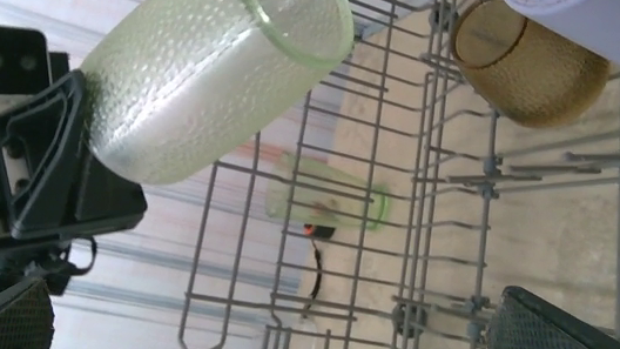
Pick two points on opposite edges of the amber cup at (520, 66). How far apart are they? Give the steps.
True size ≈ 9.5 cm
Edge pixels: (454, 26), (587, 107)
Size in pixels = √((587 - 454)² + (107 - 26)²) = 156 px
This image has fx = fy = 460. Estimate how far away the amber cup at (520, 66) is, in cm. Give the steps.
Distance from the camera = focal length · true size / size in pixels = 460 · 9.5 / 156 = 28.0 cm
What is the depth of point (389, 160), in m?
0.61
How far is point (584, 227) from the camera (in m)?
0.32
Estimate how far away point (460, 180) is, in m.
0.39
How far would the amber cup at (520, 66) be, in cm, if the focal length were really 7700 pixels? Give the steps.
Distance from the camera = focal length · true size / size in pixels = 7700 · 9.5 / 156 = 468.9 cm
